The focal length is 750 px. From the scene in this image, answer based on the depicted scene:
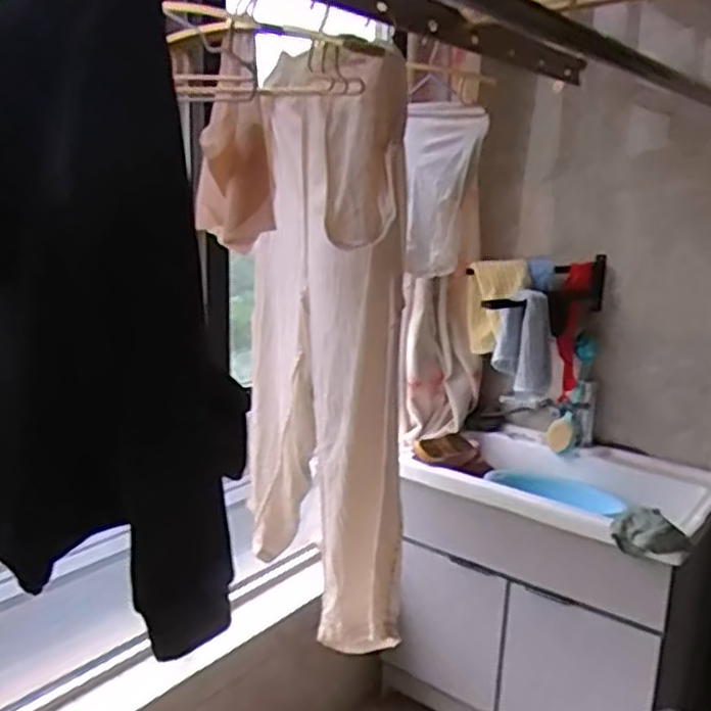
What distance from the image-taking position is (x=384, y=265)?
1.03 m

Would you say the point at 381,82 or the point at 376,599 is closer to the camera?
the point at 381,82

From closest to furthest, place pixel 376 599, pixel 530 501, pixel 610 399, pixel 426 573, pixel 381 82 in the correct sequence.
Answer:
pixel 381 82 → pixel 376 599 → pixel 530 501 → pixel 426 573 → pixel 610 399

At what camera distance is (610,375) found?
2.29 meters

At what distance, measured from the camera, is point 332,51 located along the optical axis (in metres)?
1.00

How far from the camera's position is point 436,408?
2.43 m

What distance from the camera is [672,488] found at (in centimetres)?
206.0

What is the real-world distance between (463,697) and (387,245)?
1.51 meters

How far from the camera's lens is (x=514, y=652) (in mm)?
1934

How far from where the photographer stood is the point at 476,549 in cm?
193.2

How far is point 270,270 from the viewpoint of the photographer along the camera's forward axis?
4.680ft

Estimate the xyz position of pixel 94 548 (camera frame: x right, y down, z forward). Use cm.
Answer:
(-61.0, 45.0, 175.7)

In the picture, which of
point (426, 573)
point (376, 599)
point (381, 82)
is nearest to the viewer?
point (381, 82)

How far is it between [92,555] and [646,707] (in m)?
1.34

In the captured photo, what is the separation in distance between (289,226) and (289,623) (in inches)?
42.42

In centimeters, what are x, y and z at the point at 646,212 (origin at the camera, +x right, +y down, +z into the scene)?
(87.5, -42.9, 226.3)

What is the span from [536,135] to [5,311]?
2102mm

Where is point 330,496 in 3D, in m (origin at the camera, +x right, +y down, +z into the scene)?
(-0.039, 0.221, 1.177)

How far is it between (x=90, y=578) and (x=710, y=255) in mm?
1835

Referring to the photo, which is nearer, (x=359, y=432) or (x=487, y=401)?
(x=359, y=432)

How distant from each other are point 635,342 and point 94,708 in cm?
172.7

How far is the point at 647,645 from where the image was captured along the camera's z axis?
1.73 meters

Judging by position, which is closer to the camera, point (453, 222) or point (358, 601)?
point (358, 601)
